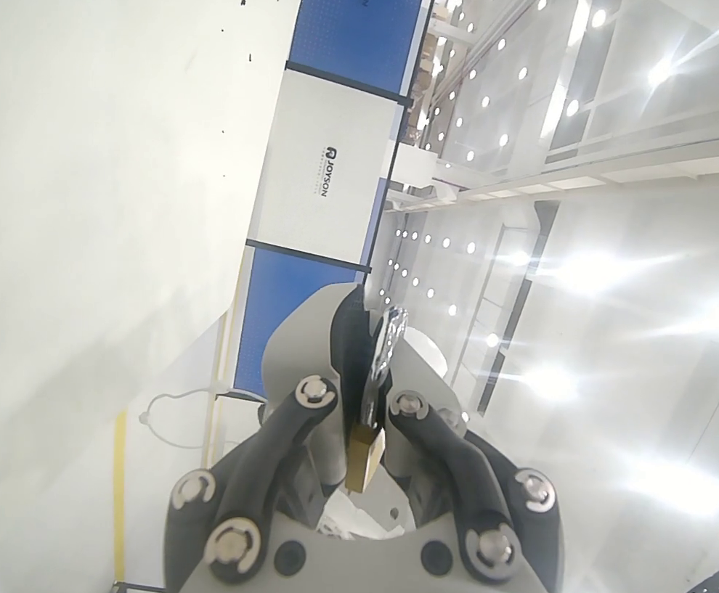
Operator: distance from the spot at 545,311 to the spot at 208,148, in cm? Leave out the unit.
Robot: 602
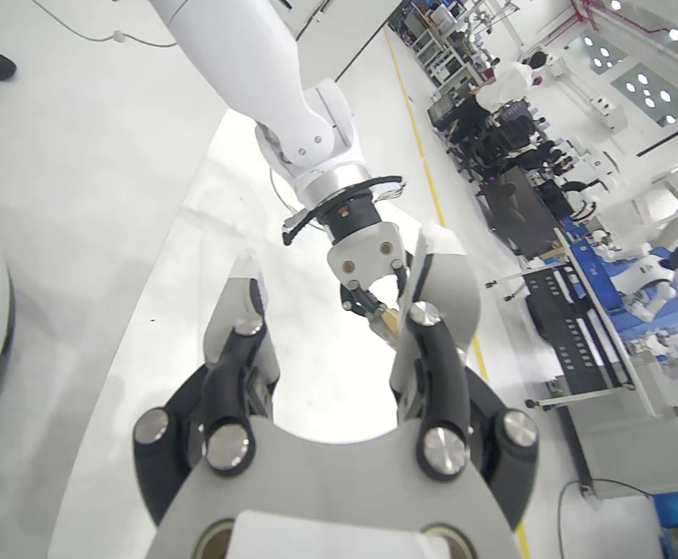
Operator: distance from the spot at 237,231 to the spot at 512,92, in cm? Leave out the unit.
Robot: 402
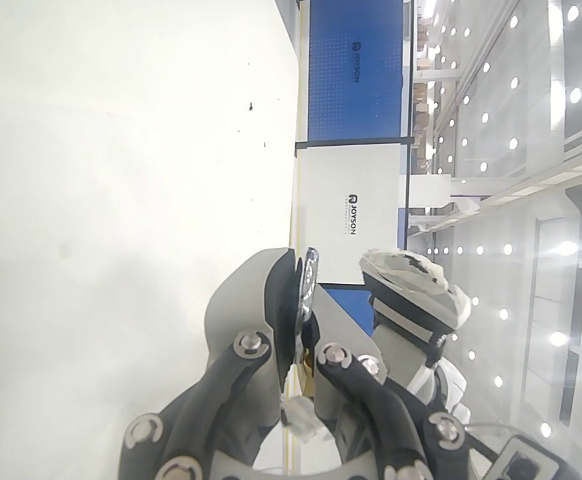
Operator: distance from the spot at 318,230 to the spot at 381,134, in cm? Leave out the unit.
Robot: 107
